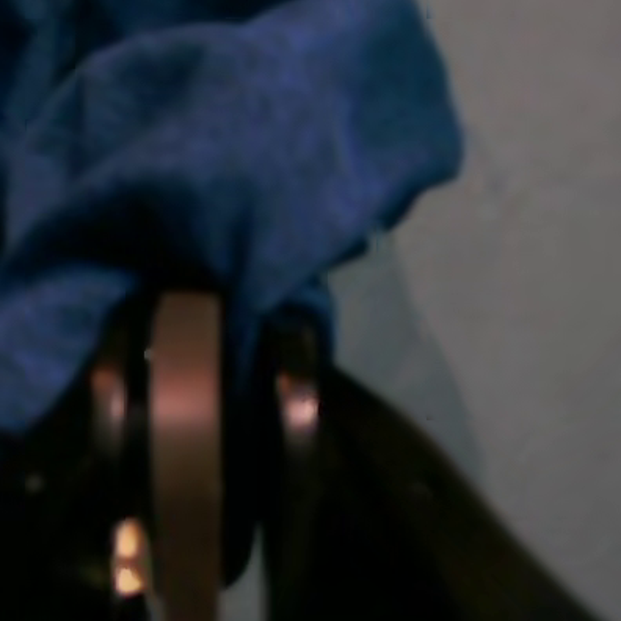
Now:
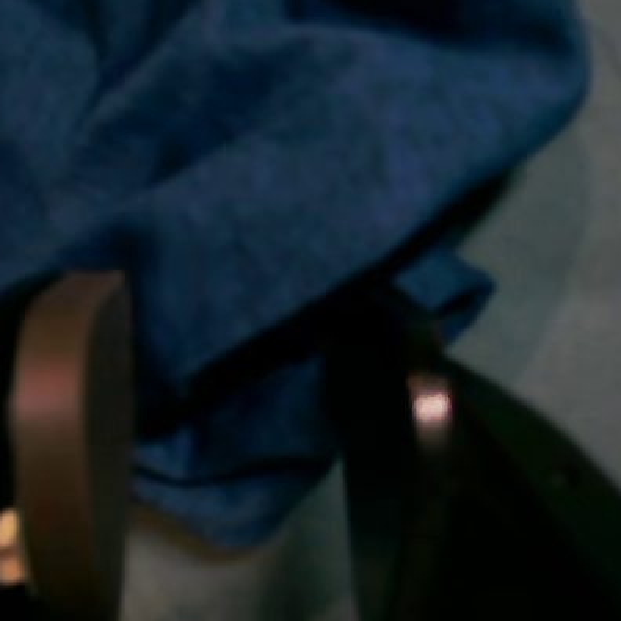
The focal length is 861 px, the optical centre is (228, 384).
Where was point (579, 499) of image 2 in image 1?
on the gripper
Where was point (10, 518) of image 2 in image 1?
on the gripper
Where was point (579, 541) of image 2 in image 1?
on the gripper
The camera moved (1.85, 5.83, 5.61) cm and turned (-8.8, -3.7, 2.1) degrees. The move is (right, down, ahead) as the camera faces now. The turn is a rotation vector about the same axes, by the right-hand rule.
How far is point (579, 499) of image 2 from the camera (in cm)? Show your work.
Same point in image 1: it moves with the camera, so can't triangulate
Estimated depth ≈ 7.3 cm
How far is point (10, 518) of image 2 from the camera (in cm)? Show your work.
Same point in image 1: it moves with the camera, so can't triangulate
Estimated depth ≈ 8.6 cm
